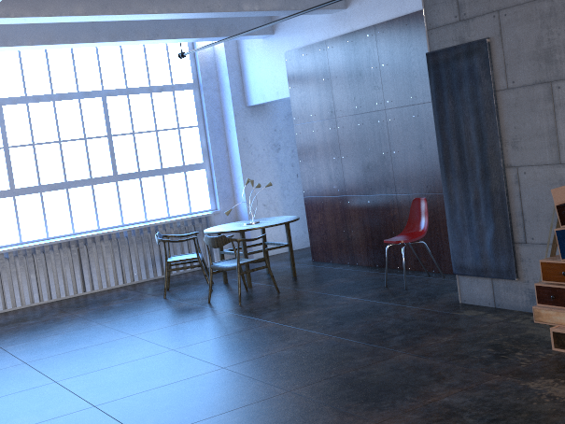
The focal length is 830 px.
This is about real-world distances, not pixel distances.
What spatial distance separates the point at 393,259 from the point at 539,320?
14.7ft

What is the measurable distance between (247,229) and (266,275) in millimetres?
1208

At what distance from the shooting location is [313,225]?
12349 mm

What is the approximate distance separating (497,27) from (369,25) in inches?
136

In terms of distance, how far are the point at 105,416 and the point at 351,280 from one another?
4.68 meters

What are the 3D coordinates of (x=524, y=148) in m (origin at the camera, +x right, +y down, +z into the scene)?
(2.12, -0.56, 7.11)

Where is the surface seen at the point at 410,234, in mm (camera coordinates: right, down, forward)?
(1501, 269, 9622)

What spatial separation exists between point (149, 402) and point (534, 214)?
3.58 meters

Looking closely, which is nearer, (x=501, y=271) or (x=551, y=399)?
(x=551, y=399)

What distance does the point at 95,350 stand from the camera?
28.1 ft

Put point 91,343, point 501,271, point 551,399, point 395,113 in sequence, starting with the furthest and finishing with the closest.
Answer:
point 395,113
point 91,343
point 501,271
point 551,399

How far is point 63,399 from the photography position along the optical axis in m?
6.92

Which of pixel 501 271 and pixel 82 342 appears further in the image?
pixel 82 342

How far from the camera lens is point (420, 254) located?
33.6ft

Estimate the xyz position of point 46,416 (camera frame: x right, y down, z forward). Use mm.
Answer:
(-1781, 1545, 6513)

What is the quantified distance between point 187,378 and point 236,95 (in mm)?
7366

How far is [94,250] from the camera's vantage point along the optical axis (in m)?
12.6

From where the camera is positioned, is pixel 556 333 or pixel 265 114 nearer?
pixel 556 333

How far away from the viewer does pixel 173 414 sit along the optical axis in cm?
605

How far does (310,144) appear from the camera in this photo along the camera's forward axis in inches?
475

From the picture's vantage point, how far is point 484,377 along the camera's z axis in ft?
18.8

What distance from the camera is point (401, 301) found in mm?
8703

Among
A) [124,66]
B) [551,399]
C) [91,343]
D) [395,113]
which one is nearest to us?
[551,399]
